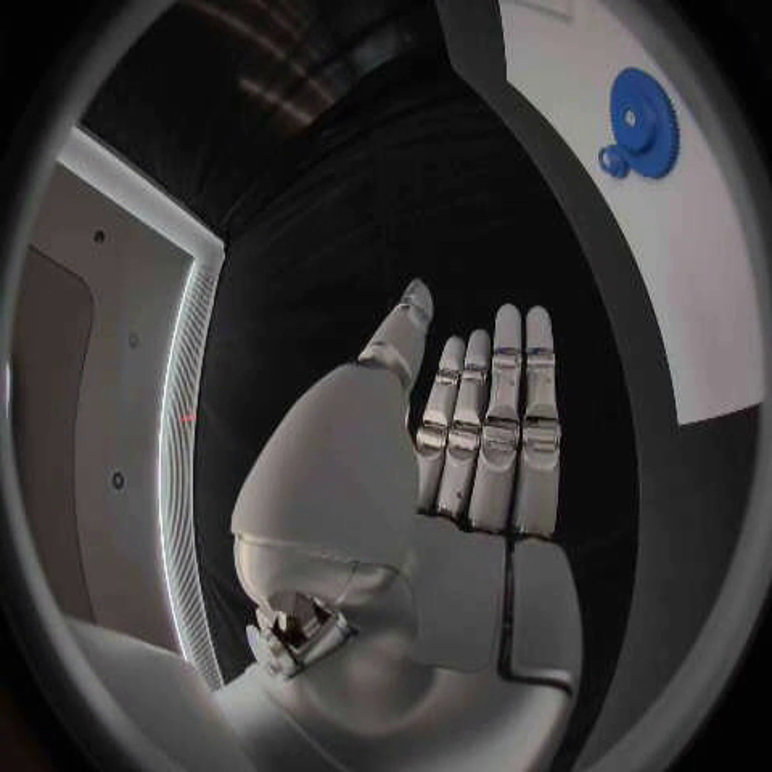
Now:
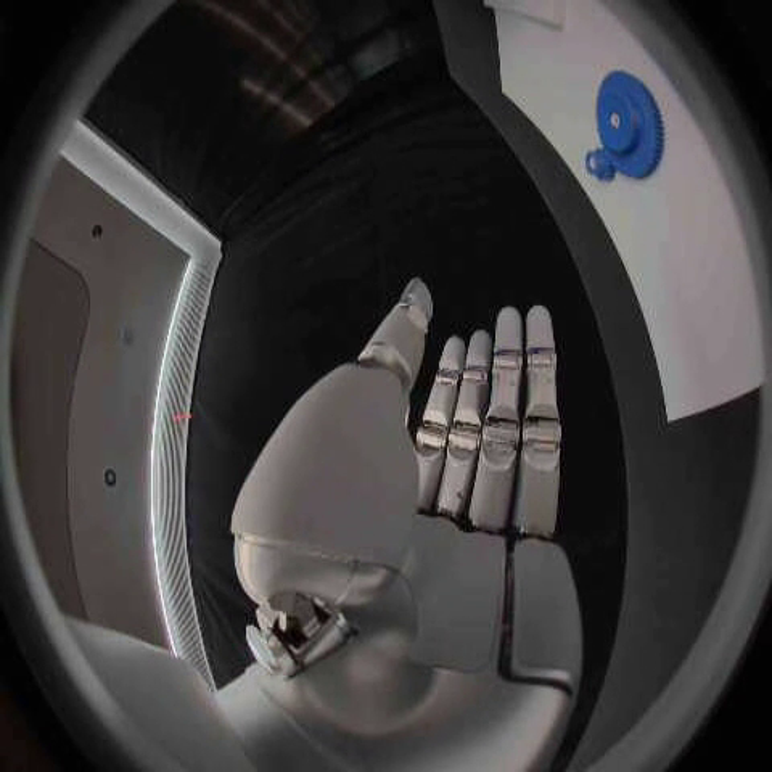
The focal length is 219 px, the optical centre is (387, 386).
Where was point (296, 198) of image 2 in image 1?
[298, 197]
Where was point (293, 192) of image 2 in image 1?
[295, 190]
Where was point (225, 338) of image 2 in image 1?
[230, 339]
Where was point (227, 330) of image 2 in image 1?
[231, 331]
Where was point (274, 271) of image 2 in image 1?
[277, 270]
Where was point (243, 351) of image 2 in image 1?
[248, 352]
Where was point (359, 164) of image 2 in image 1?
[361, 161]
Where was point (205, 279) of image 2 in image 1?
[208, 281]
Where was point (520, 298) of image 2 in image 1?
[523, 297]
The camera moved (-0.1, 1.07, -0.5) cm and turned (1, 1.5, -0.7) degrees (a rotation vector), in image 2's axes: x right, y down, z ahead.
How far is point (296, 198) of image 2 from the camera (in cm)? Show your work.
Match in image 1: (298, 197)
Lens distortion: too large to triangulate
Depth by eye ~ 102.0 cm
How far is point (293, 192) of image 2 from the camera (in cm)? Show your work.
Match in image 1: (295, 190)
Lens distortion: too large to triangulate
Depth by eye ~ 105.1 cm
